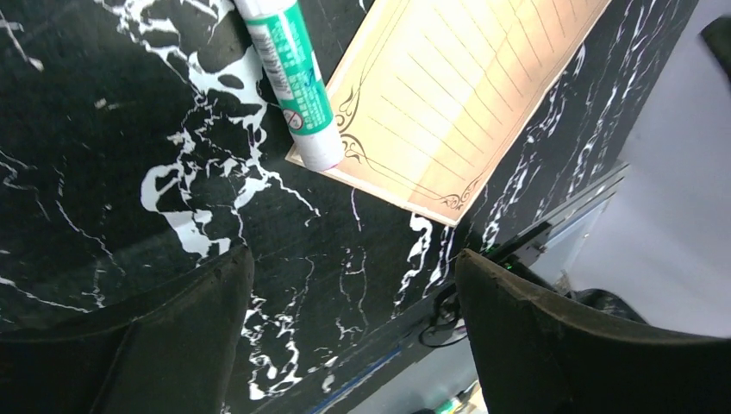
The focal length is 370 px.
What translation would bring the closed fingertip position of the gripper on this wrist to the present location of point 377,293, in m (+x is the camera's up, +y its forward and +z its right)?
(-0.048, 0.147, 0.018)

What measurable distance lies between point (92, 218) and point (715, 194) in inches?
25.43

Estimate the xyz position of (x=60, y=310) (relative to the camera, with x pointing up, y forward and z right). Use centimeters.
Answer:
(-4.0, 14.6, -11.8)

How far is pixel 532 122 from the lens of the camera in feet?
0.988

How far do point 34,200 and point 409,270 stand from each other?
0.244m

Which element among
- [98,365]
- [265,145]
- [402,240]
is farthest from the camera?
[402,240]

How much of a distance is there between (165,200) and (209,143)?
2.9cm

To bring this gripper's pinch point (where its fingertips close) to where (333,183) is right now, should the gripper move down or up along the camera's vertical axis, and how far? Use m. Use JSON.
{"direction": "up", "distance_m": 0.032}

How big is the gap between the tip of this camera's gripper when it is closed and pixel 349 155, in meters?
0.067

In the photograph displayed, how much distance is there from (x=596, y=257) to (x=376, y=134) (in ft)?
2.017

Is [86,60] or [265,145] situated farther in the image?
[265,145]

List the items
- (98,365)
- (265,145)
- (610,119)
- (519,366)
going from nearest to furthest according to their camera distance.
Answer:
(98,365) < (519,366) < (265,145) < (610,119)

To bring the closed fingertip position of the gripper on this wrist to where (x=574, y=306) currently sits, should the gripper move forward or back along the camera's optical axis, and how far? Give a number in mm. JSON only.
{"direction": "back", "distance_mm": 60}

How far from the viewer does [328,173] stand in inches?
7.61

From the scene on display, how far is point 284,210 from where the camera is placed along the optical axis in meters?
0.190

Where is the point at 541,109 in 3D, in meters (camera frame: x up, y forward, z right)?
(0.082, 0.300, 0.148)

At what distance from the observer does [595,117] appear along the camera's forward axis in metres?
0.381

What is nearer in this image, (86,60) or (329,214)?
(86,60)

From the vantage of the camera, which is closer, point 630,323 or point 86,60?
point 630,323

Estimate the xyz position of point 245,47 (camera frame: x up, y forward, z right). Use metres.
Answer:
(0.060, 0.136, -0.042)

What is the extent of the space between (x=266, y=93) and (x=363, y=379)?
0.312 meters

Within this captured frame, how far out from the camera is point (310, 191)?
0.637ft

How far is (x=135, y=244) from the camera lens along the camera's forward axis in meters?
0.150

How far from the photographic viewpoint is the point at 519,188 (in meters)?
0.356

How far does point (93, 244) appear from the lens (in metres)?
0.140

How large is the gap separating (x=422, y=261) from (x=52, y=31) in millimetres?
269

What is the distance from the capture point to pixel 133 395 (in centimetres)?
7.1
